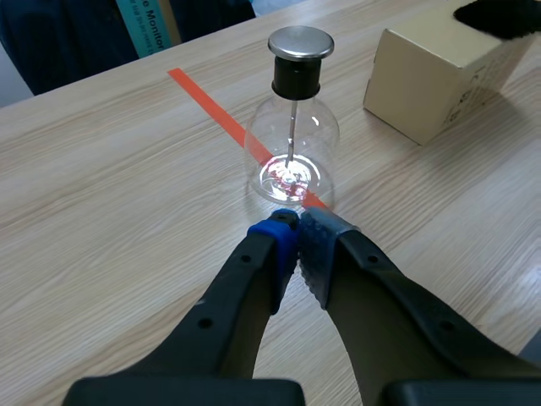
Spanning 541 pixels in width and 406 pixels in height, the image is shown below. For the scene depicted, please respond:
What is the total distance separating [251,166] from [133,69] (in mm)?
303

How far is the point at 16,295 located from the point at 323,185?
29.9 cm

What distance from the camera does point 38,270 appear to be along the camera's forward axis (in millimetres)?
304

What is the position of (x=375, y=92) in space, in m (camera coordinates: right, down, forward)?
(0.126, -0.145, 0.407)

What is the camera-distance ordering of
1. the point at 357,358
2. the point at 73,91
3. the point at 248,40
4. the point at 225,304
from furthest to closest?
1. the point at 248,40
2. the point at 73,91
3. the point at 357,358
4. the point at 225,304

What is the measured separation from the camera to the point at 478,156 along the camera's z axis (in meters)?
0.383

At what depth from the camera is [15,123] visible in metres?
0.428

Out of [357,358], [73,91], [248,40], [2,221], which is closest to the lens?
[357,358]

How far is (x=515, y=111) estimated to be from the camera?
16.93 inches

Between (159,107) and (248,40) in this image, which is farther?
(248,40)

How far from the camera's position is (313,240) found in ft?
0.379

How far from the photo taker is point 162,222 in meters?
0.332

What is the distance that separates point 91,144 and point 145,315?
0.783 feet

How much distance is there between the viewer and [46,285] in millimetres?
295

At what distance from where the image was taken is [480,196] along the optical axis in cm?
34.8

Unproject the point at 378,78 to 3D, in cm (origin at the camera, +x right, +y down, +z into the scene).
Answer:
(12.5, -15.7, 39.3)

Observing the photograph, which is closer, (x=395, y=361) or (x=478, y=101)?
(x=395, y=361)

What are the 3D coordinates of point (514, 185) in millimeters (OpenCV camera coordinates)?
(261, -27, 357)

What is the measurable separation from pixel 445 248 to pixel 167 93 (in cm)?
39.6

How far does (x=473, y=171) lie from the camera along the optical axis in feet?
1.212

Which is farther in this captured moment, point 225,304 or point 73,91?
point 73,91

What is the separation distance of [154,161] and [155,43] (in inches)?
12.39

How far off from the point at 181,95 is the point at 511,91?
0.457 metres
